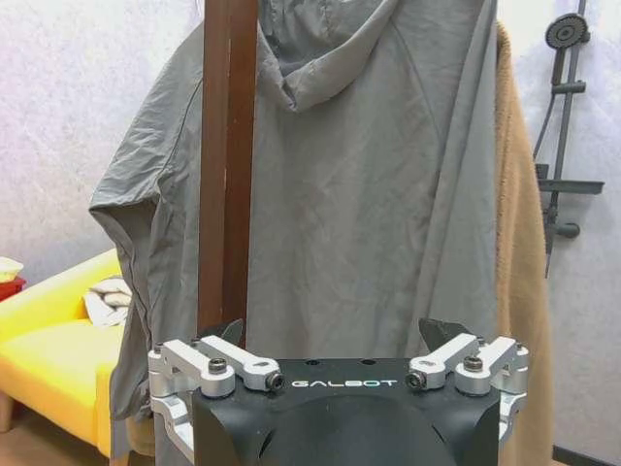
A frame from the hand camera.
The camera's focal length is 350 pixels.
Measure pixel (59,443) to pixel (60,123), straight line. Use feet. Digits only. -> 4
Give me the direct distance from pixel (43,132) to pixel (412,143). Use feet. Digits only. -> 5
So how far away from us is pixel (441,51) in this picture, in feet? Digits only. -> 1
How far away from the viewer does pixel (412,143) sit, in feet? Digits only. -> 1
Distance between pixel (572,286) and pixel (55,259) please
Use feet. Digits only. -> 7
